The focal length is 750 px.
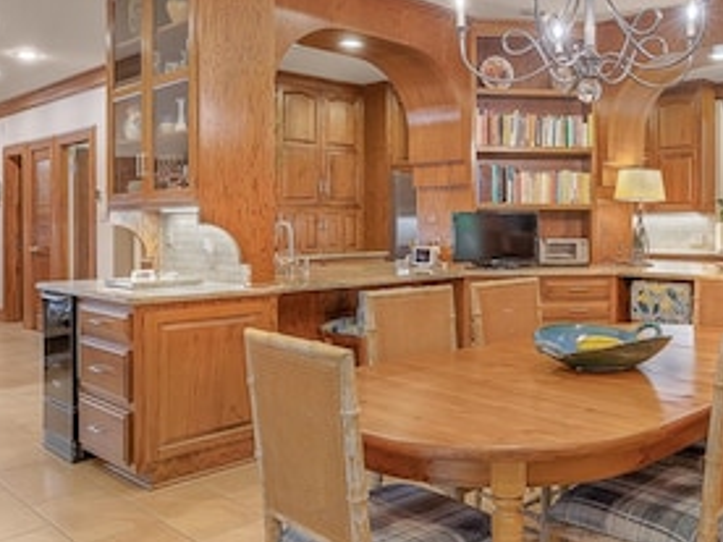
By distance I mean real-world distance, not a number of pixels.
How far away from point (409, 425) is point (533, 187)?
360 cm

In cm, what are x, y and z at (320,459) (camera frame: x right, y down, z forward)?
(-7, 40, 169)

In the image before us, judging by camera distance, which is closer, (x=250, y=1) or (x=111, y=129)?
(x=250, y=1)

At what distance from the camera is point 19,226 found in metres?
9.46

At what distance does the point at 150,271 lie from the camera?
4.22 meters

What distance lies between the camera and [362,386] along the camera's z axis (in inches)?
89.5

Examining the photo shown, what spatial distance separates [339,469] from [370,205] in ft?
20.4

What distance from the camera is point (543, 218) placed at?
5.29 meters

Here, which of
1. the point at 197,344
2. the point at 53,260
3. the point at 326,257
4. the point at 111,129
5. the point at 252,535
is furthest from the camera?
the point at 53,260

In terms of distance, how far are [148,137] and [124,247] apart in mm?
3291

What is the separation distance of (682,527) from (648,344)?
61 cm

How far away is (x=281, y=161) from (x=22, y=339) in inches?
131

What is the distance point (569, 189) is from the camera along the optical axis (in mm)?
5115

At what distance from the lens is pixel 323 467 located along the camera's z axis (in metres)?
1.69

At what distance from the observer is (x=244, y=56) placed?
12.8 ft

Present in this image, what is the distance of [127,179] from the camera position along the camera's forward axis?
4.48m

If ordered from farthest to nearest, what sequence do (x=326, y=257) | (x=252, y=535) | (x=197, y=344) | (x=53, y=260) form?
(x=53, y=260) > (x=326, y=257) > (x=197, y=344) > (x=252, y=535)

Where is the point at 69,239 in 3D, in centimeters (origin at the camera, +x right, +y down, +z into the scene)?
(-289, -36, 832)

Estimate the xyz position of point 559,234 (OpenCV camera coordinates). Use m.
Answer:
(1.46, -0.27, 5.27)

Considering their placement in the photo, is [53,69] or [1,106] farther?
[1,106]

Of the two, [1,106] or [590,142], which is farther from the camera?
[1,106]

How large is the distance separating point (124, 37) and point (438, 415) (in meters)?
3.39

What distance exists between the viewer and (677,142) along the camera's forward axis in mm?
6938
